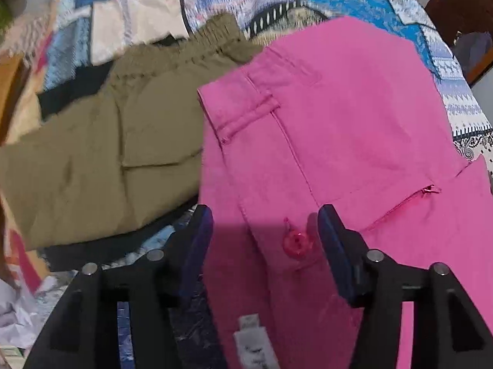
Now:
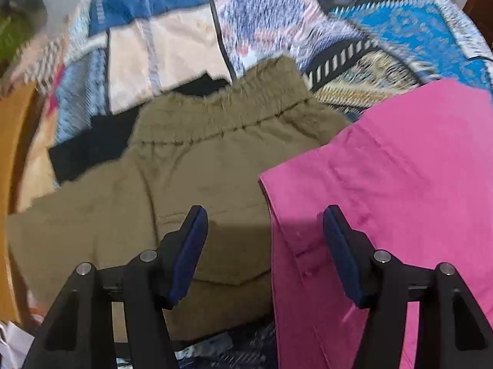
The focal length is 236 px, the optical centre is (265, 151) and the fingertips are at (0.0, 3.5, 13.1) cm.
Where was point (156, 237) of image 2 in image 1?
[121, 143]
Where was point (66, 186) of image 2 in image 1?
[50, 120]
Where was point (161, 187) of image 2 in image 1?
[128, 107]
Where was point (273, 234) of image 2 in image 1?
[205, 124]
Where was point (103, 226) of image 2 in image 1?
[79, 142]
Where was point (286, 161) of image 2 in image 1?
[218, 78]
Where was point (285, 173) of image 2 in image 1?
[215, 85]
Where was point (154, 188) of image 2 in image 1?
[123, 108]
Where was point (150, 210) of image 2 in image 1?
[119, 125]
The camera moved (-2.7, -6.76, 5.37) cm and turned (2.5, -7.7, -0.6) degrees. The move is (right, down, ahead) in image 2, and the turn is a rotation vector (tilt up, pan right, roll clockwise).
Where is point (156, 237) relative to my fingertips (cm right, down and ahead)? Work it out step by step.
Same point in image 1: (121, 143)
Lens distortion: too large to triangulate
Depth by eye: about 15.9 cm
Right of the camera: about -8.4 cm
Down from the camera: about 6.6 cm
Offset = (right, down, depth) - fingertips = (-8.4, 6.6, 15.9) - (0.0, 3.5, 13.1) = (-8.4, 3.1, 2.8) cm
Between the fingers? no
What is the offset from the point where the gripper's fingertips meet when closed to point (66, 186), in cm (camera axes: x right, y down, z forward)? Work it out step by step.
Same point in image 1: (50, 120)
Lens distortion: too large to triangulate
Depth by eye: about 17.2 cm
Right of the camera: about -20.1 cm
Down from the camera: about 3.6 cm
Offset = (right, down, depth) - fingertips = (-20.1, 3.6, 17.2) - (0.0, 3.5, 13.1) = (-20.1, 0.1, 4.1) cm
Between the fingers? no
